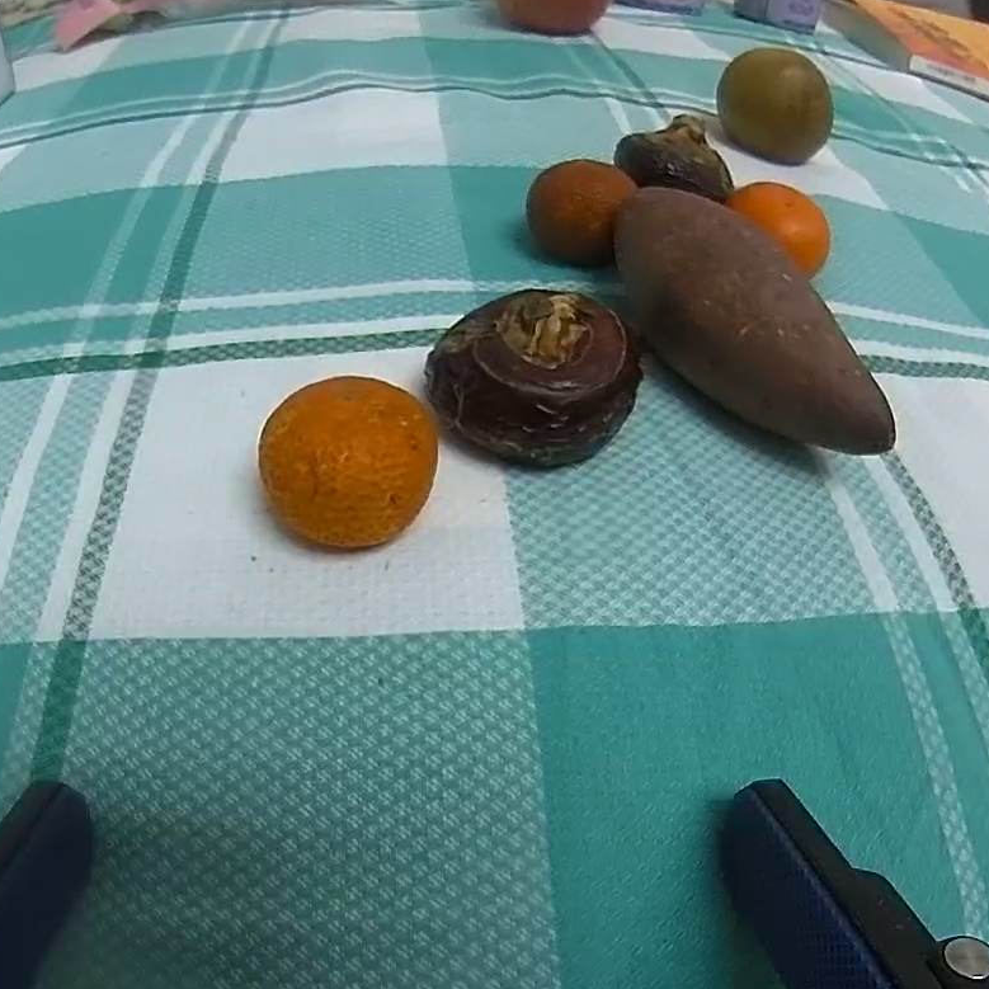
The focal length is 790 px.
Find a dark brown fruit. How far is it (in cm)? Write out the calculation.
Pixel: (532, 376)
Endpoints: (451, 328), (623, 420)
Apparent size = sqrt((623 - 451)^2 + (420 - 328)^2) = 195 px
Actual size: about 3.8 cm
Depth = focal length * actual size / apparent size = 790 * 3.8 / 195 = 15.4 cm
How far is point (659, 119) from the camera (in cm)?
26.7
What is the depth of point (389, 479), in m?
0.129
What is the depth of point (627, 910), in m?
0.101
